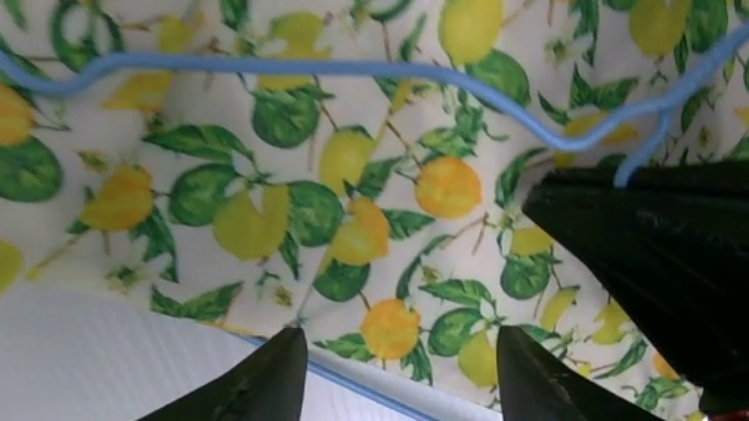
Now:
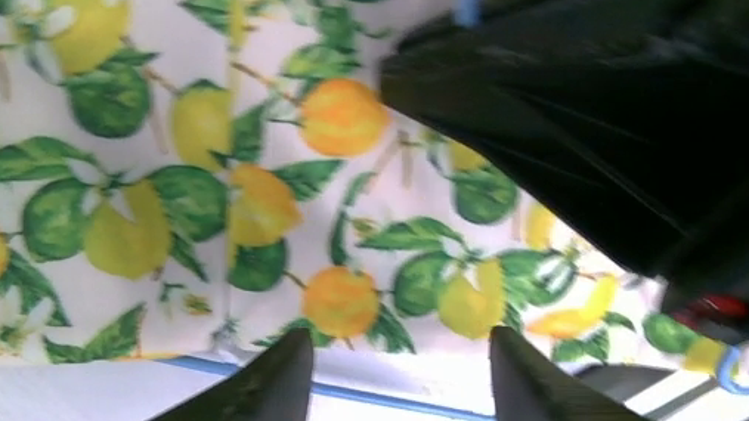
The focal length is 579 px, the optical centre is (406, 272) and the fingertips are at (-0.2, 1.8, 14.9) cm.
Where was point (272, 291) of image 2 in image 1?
[344, 304]
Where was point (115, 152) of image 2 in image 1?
[272, 157]
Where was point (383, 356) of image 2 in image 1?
[407, 381]
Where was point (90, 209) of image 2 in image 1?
[232, 193]
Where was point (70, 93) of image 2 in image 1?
[256, 102]
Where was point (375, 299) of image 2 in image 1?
[416, 334]
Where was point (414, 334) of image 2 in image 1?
[435, 370]
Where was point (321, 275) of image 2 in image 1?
[384, 302]
